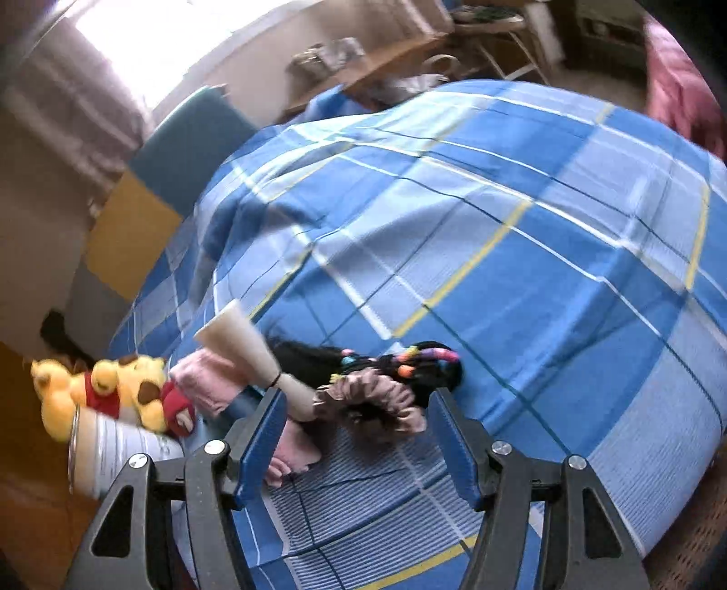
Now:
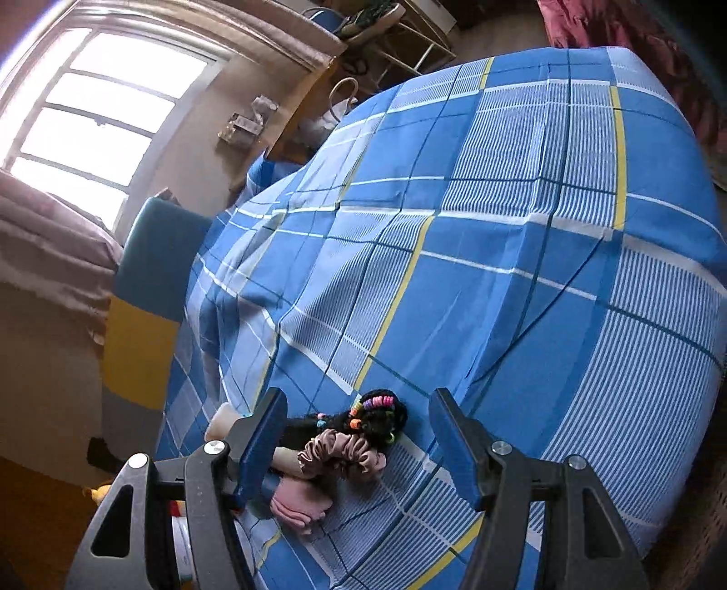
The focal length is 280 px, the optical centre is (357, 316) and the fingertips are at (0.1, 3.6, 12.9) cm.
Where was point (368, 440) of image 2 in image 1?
[414, 394]
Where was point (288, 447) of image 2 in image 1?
[294, 375]
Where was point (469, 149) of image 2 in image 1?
[576, 164]
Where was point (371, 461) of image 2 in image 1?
[413, 420]
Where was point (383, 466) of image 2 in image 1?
[423, 429]
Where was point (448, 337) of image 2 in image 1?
[523, 316]
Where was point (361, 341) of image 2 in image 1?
[416, 287]
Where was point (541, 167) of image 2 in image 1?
[639, 210]
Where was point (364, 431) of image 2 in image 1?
[414, 382]
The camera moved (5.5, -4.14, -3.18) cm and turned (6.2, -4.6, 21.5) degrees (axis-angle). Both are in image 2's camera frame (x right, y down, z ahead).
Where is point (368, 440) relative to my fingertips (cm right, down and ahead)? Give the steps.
In image 1: (414, 394)
Lens distortion: small
Without the rotation = (414, 394) rotated by (-6.2, 4.6, -21.5) degrees = (472, 397)
Parallax in x = 472 − 368 = 104 px
Pixels from centre = 472 − 357 = 115 px
Depth = (focal length × move right − pixels from centre × move ahead) ÷ parallax = (280 × 5.5 − 115 × (-3.18)) ÷ 104 = (1540 − (-365.7)) ÷ 104 = 1905.7 ÷ 104 = 18.3 cm
Right of the camera ≈ 0.7 cm
Down from the camera ≈ 8.8 cm
Offset = (right, down, depth) − fingertips = (0.7, 8.8, 18.3) − (0.1, 3.6, 12.9) = (0.6, 5.2, 5.4) cm
If I closed now, would that point be between the fingertips? no
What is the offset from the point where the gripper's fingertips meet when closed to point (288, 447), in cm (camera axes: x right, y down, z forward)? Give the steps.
In image 1: (294, 375)
Lens distortion: too large to triangulate
Estimated depth ≈ 23.2 cm
Right of the camera ≈ -6.3 cm
Down from the camera ≈ 12.1 cm
Offset = (right, down, depth) − fingertips = (-6.3, 12.1, 23.2) − (0.1, 3.6, 12.9) = (-6.4, 8.5, 10.3) cm
If I closed now, would that point be between the fingertips? no
